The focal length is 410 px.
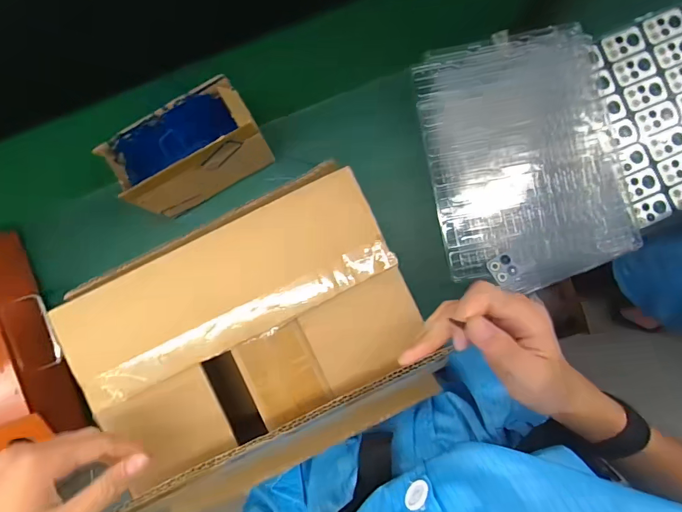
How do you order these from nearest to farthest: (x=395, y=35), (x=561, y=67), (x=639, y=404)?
(x=561, y=67) < (x=395, y=35) < (x=639, y=404)

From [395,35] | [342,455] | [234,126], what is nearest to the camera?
[342,455]

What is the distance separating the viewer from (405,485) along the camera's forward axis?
0.945 feet

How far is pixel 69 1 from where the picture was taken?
2.526 feet

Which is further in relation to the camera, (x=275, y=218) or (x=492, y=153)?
(x=492, y=153)

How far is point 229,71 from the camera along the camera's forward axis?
34.51 inches

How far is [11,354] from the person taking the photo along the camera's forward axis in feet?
1.81

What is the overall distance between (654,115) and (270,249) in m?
0.65

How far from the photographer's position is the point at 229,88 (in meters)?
0.54

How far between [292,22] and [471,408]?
0.84 metres

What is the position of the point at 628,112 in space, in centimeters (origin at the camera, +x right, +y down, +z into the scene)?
(44.8, -22.3, 64.0)

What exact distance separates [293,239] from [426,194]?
29.7cm

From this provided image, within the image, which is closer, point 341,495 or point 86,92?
point 341,495

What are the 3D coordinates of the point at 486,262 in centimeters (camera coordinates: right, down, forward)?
(20.4, 0.9, 57.5)

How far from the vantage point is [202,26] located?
910 millimetres

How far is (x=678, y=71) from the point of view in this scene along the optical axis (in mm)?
642

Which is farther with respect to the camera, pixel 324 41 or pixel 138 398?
pixel 324 41

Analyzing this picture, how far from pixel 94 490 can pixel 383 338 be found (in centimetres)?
23.8

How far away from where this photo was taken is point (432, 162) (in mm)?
581

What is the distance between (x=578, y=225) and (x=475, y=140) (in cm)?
18.9

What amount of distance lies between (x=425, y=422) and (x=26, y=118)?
0.92 metres

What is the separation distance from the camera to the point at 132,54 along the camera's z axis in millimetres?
897

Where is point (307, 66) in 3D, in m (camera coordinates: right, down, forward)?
(-0.072, -0.404, 0.875)
